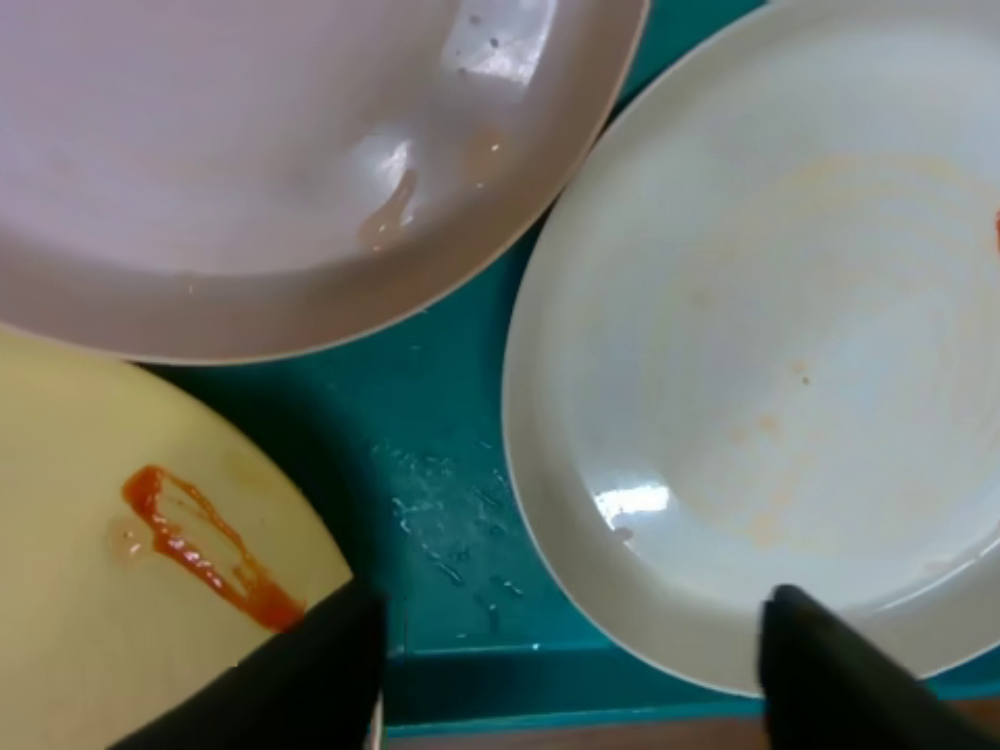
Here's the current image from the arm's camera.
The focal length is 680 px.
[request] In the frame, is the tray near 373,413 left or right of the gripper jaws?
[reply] Left.
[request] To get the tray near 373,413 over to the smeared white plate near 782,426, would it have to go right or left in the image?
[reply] Right.
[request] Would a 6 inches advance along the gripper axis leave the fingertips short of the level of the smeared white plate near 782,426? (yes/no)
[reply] No.
